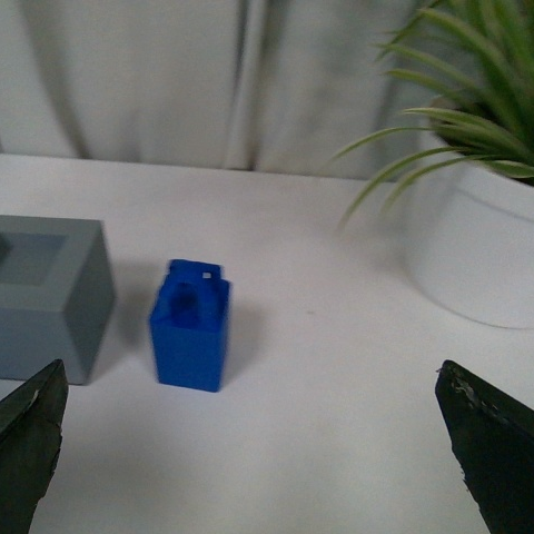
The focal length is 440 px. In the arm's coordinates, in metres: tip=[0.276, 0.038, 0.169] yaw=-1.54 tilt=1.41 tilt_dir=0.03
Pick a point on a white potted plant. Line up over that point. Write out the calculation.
White potted plant: at (485, 219)
Spot straight below the gripper: below the picture
Gap right in the picture ≈ 0.181 m
Gap up in the picture ≈ 0.194 m
Picture right, in the arm's axes = (cos(yaw), sin(yaw)) = (cos(-1.54), sin(-1.54)) = (0.031, -1.000)
Picture up, in the arm's axes = (-sin(yaw), cos(yaw)) = (1.000, 0.031)
Move = gap right × picture right + gap up × picture up = 0.181 × (0.031, -1.000) + 0.194 × (1.000, 0.031) = (0.200, -0.175) m
Goal = tip + move = (0.276, 0.038) + (0.200, -0.175) = (0.476, -0.137) m
Length of the move = √(0.200² + (-0.175)²) = 0.266 m
Lined up before the move (within 0.02 m)? 0.266 ≥ 0.02, so no
